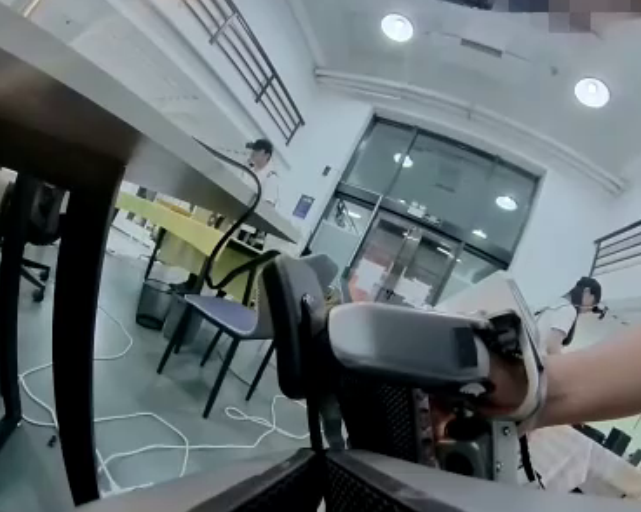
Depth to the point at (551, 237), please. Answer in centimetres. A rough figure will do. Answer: 384 centimetres from the camera.
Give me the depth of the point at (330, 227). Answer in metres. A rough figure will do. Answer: Somewhere near 5.13 metres.
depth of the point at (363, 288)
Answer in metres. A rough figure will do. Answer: The point at (363, 288) sits about 4.72 metres away.
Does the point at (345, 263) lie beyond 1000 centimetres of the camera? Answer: Nope.
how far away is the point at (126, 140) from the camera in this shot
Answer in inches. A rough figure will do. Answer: Somewhere near 6 inches.
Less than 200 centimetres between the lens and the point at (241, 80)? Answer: Nope.
